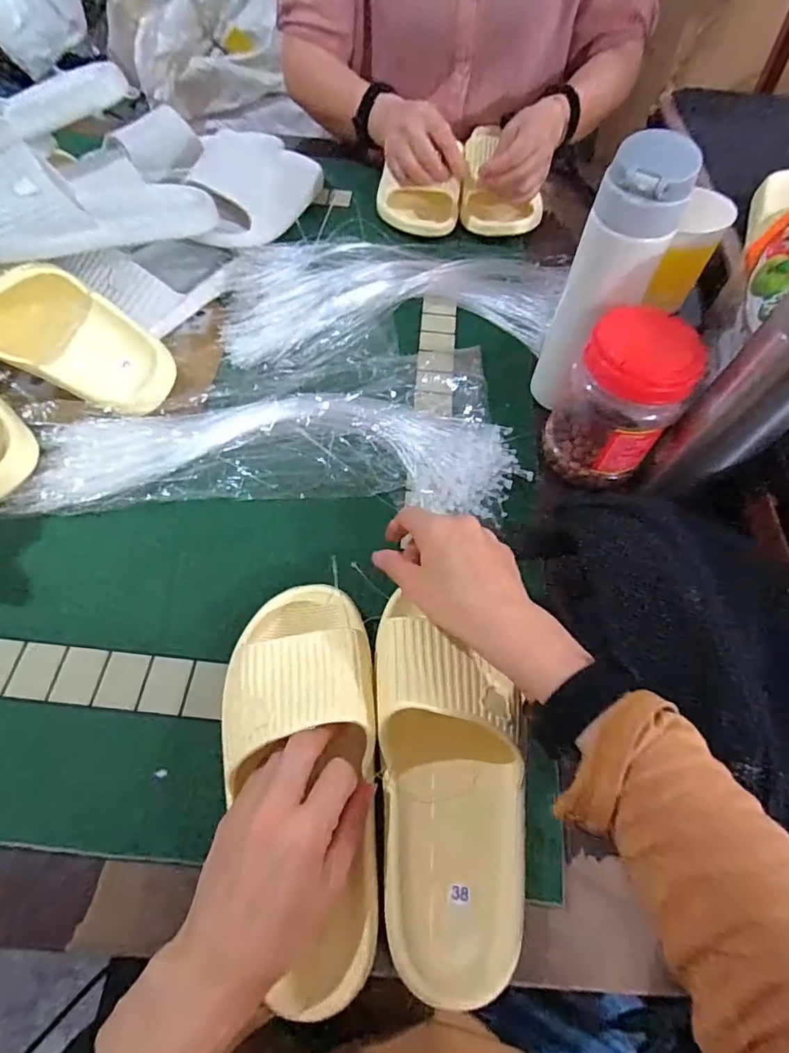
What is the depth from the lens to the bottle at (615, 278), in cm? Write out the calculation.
Edge pixels: (674, 131), (545, 407)
Real size across the line of sight ~ 25.4 cm
Size in the image = sqrt((674 - 545)**2 + (407 - 131)**2) = 305 px
Focal length ~ 530 px
Depth = focal length * real size / size in the image = 530 * 25.4 / 305 = 44.1 cm
